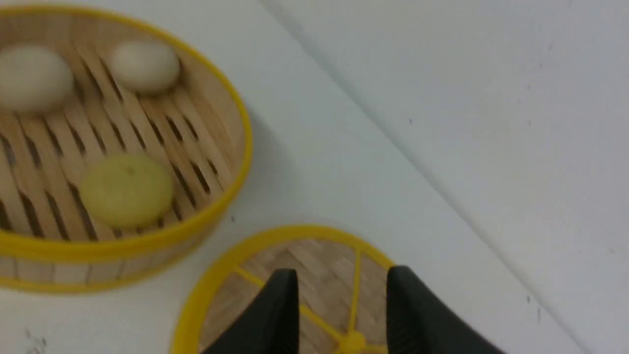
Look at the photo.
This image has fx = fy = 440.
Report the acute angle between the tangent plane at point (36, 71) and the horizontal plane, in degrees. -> 12°.
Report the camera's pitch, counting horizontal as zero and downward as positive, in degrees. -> 44°.
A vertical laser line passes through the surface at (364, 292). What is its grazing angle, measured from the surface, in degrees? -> 78°.
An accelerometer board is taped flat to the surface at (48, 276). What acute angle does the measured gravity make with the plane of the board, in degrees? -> 4°.
